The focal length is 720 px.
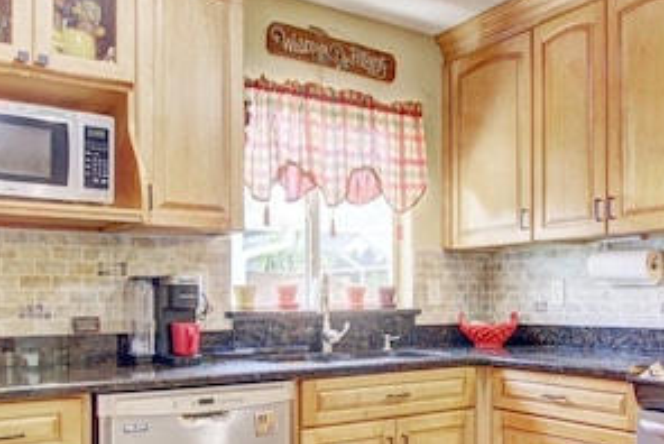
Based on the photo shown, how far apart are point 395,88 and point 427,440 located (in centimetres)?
178

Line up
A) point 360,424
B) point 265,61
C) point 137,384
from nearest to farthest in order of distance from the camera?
point 137,384, point 360,424, point 265,61

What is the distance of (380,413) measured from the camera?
8.92 ft

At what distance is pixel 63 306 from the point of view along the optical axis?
2787 millimetres

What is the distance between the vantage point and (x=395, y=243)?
373 cm

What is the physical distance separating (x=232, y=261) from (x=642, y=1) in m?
1.98

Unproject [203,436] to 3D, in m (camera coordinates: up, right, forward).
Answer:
(-0.70, -0.41, 2.33)

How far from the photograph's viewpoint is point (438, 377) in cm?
288

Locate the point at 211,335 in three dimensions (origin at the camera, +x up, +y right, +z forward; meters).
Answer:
(-0.49, -0.50, 3.08)

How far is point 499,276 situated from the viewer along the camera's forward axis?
3.83m

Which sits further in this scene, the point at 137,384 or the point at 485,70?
the point at 485,70

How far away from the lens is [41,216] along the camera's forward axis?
248 centimetres

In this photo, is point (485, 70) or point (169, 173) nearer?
point (169, 173)

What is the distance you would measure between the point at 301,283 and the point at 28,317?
119 cm

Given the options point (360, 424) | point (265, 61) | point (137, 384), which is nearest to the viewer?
point (137, 384)

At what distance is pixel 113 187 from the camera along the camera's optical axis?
260cm

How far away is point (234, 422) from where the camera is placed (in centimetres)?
238

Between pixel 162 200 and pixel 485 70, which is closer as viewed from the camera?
pixel 162 200

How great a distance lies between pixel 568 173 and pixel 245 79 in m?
1.45

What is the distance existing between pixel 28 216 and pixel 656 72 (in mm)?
2294

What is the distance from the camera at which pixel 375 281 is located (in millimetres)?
3660

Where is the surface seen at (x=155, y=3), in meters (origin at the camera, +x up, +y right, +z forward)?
(0.76, -0.61, 2.75)

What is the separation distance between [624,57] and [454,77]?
42.1 inches
